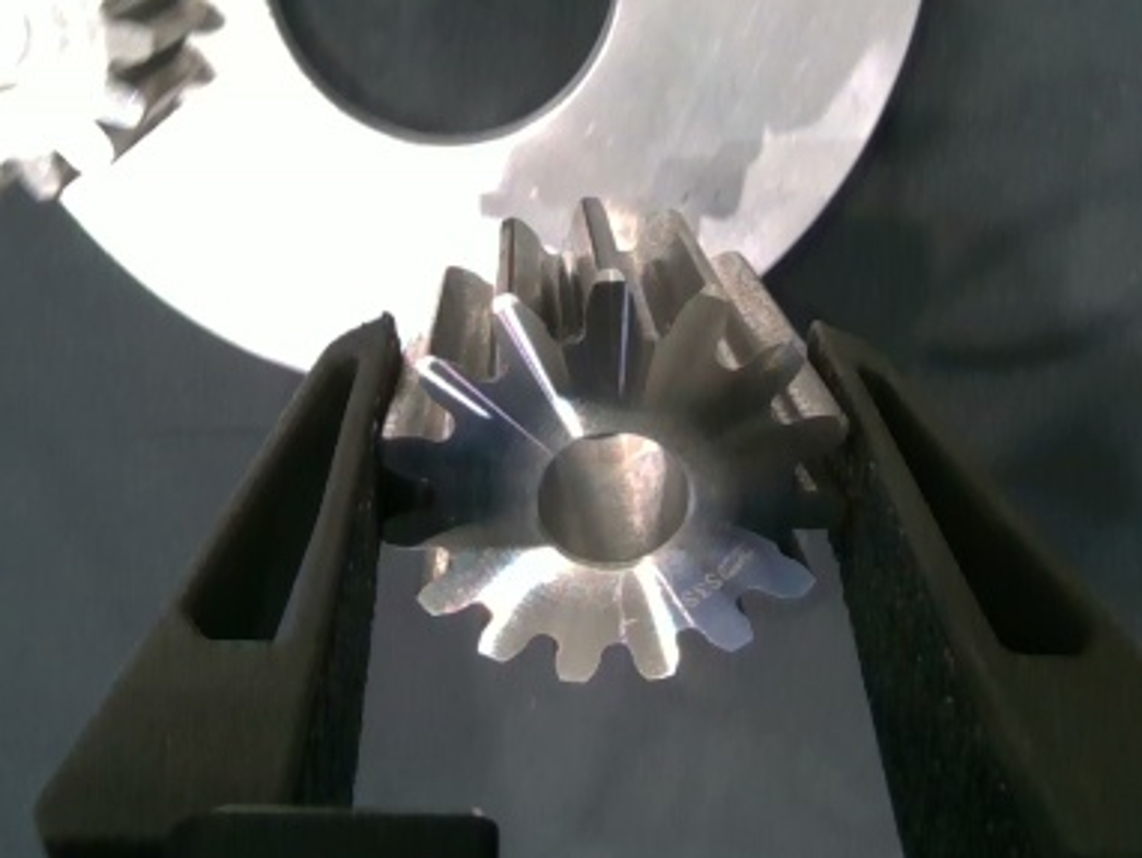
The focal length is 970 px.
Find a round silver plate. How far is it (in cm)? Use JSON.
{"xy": [760, 28], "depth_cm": 14.6}
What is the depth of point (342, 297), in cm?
16.2
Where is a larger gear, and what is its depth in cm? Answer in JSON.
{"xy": [605, 494], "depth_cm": 10.3}
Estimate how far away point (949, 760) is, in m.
0.080
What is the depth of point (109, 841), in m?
0.062
